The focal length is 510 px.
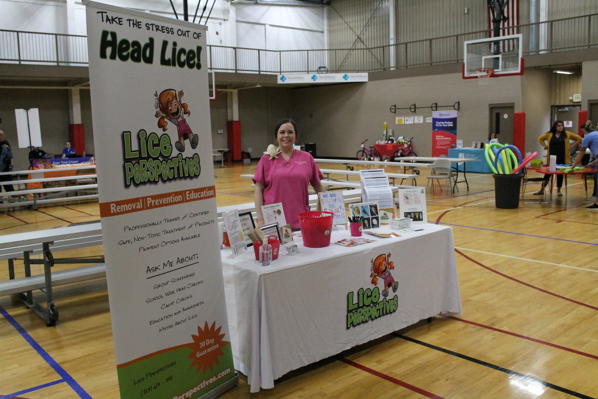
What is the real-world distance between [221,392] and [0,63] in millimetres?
14765

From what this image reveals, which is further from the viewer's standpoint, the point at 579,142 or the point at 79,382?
the point at 579,142

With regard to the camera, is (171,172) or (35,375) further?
(35,375)

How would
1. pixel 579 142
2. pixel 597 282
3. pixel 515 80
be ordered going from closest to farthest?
pixel 597 282 < pixel 579 142 < pixel 515 80

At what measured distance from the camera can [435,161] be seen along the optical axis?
10.8 m

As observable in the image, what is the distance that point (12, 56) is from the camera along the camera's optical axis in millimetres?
15781

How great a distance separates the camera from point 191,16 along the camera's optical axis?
19672mm

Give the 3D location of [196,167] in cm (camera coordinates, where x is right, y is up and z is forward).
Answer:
(-55, 17, 271)

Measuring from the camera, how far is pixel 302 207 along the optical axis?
369cm

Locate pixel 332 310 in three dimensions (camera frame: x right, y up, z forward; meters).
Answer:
(0.20, -0.68, 3.10)

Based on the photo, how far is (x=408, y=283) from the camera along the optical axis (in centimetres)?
355

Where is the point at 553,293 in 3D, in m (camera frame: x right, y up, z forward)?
(2.20, -0.82, 4.39)

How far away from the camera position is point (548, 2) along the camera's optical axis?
52.9 feet

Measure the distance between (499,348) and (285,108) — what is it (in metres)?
21.8

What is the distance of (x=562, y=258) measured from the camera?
5527 millimetres

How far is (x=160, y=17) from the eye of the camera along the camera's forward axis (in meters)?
2.48

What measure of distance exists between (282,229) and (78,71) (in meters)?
14.4

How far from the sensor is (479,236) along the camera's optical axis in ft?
22.1

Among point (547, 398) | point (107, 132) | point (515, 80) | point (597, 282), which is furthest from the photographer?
point (515, 80)

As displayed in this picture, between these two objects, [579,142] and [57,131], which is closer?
[579,142]

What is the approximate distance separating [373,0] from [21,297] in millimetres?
19544

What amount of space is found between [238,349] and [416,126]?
16.6 m

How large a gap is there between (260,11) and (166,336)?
21.1 meters
